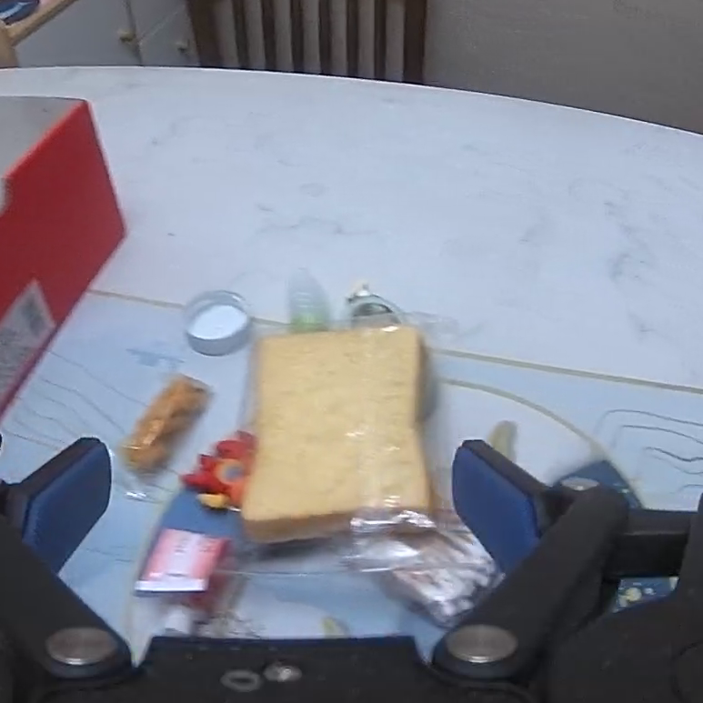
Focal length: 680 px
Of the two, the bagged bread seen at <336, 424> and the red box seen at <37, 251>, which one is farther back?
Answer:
red box
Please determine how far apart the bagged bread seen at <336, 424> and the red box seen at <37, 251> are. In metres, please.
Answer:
0.203
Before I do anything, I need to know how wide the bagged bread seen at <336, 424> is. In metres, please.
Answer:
0.070
